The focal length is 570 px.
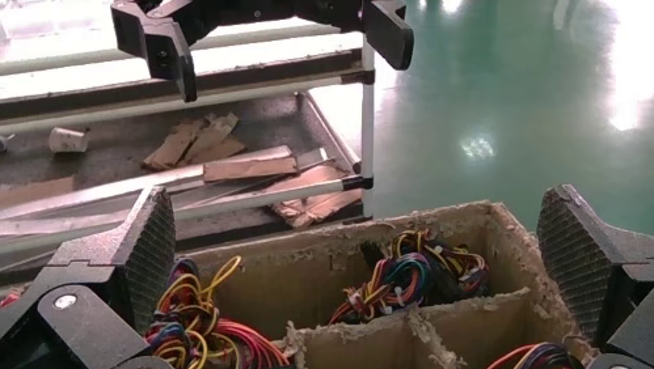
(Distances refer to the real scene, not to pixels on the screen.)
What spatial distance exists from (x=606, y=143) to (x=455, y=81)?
0.897 m

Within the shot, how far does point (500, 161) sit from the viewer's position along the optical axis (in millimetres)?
2496

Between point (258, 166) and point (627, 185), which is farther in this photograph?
point (627, 185)

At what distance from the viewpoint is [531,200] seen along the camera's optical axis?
2261mm

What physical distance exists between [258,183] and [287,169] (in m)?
0.089

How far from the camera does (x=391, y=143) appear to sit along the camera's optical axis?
264.6 centimetres

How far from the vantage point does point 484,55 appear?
3.518 metres

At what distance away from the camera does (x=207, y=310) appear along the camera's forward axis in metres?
0.397

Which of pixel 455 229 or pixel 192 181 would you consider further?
pixel 192 181

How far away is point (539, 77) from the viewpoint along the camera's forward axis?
322.3 cm

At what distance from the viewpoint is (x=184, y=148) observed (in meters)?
1.604

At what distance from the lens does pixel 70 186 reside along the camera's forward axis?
4.804 feet

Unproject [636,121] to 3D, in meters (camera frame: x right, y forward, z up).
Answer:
(1.502, 2.785, 0.310)

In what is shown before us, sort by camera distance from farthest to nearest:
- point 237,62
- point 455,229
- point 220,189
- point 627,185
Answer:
point 627,185, point 220,189, point 237,62, point 455,229

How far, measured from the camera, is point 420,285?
0.420 m

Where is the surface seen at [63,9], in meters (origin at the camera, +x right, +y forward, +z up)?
(-0.629, 1.335, 0.418)

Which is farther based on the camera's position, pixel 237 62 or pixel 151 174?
pixel 151 174

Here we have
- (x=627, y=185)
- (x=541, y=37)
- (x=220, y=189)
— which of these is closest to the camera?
(x=220, y=189)

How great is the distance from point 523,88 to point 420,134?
0.799 m

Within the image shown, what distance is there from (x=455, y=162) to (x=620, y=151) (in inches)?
29.69

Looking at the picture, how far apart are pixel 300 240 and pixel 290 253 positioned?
0.014 m

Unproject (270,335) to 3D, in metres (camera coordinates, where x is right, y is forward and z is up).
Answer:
(-0.049, 0.493, -0.130)

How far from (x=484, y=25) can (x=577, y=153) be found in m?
1.745
